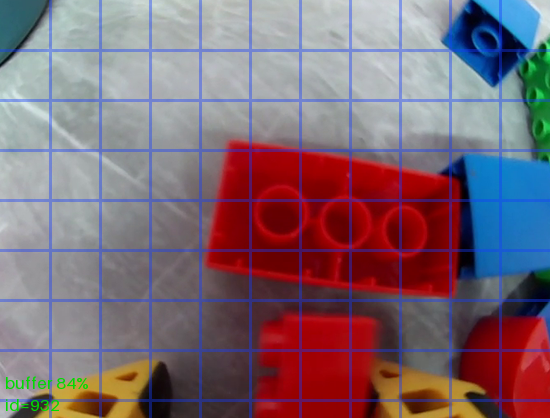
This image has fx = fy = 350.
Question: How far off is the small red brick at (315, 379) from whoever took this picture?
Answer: 2.6 inches

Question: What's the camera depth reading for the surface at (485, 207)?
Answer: 3.0 inches

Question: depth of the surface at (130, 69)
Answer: 4.5 inches

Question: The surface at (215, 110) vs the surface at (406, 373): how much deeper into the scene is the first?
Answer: 1.4 inches

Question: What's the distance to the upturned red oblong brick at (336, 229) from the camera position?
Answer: 3.5 inches

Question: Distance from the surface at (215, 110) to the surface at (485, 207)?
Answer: 3.4 inches

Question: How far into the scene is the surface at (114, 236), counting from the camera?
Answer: 3.9 inches

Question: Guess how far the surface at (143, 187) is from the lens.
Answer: 4.1 inches

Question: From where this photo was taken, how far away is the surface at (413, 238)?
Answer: 3.4 inches

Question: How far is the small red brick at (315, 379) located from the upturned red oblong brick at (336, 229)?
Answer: 1.5 inches

